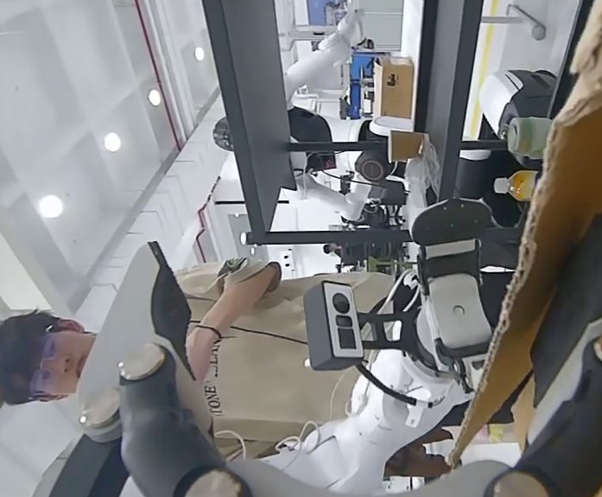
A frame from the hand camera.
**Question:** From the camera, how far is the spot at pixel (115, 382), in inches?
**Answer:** 4 inches

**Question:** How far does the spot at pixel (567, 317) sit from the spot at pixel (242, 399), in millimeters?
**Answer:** 814 millimeters

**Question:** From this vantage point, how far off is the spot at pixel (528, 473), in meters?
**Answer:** 0.06 meters

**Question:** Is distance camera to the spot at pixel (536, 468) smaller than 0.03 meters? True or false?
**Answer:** False

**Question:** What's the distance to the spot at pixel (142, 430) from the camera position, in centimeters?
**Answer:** 8 centimeters

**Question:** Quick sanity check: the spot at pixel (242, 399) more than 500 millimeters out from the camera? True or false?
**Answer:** True

